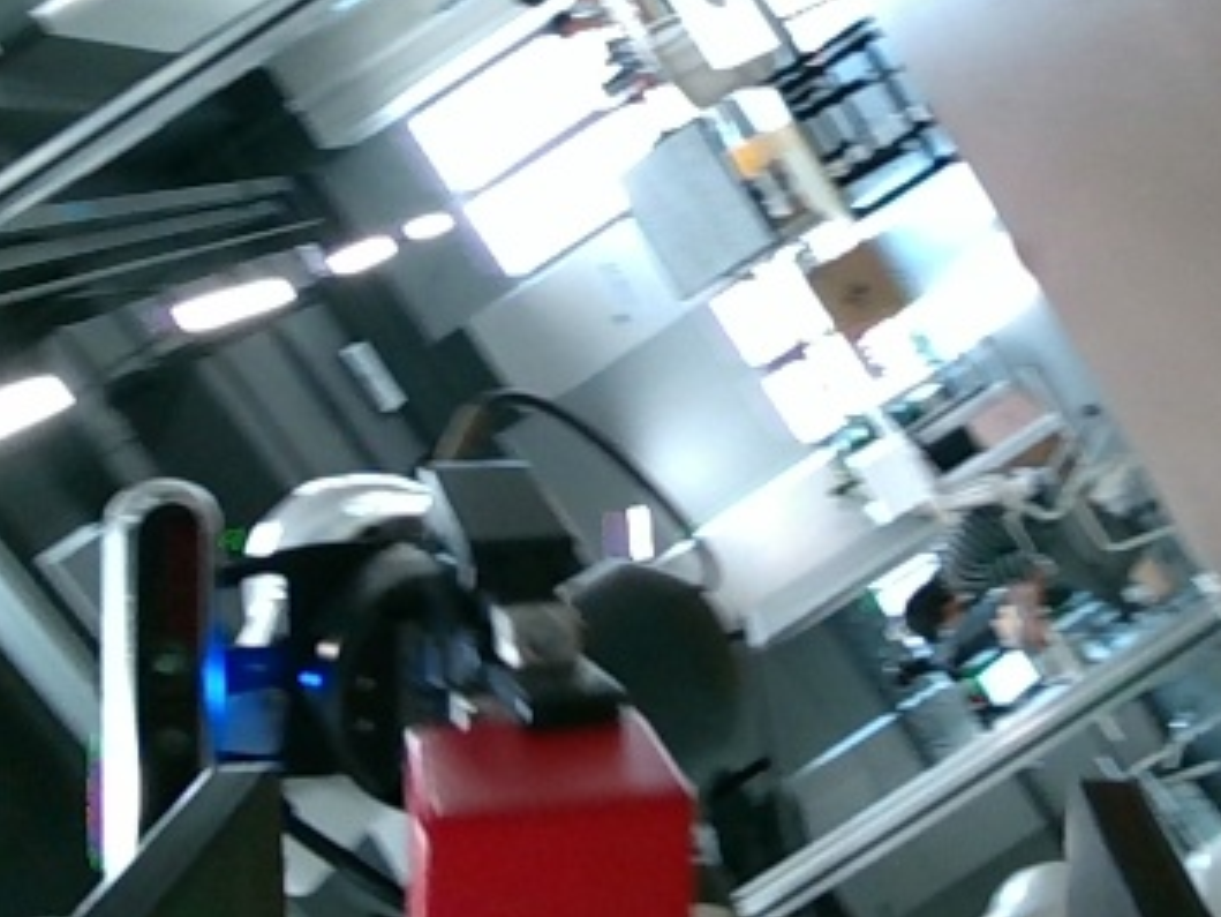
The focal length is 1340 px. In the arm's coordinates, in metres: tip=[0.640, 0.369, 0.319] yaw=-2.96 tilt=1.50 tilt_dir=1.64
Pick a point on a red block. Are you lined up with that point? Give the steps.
Red block: pixel (548, 877)
Going straight down, the gripper lands: right of the picture
Gap right in the picture ≈ 0.031 m (measured in the arm's xy plane; from this camera angle, the point appears left of the landing spot)
Gap up in the picture ≈ -0.137 m
Picture right, in the arm's axes = (cos(yaw), sin(yaw)) = (cos(-2.96), sin(-2.96)) = (-0.984, -0.181)
Picture up, in the arm's axes = (-sin(yaw), cos(yaw)) = (0.181, -0.984)
Move = gap right · picture right + gap up · picture up = 0.031 · (-0.984, -0.181) + (-0.137) · (0.181, -0.984) = (-0.055, 0.129) m
Target = tip + move = (0.640, 0.369) + (-0.055, 0.129) = (0.585, 0.498) m
Distance to move = √((-0.055)² + 0.129²) = 0.140 m
Lined up (within 0.02 m)? 0.140 ≥ 0.02, so no
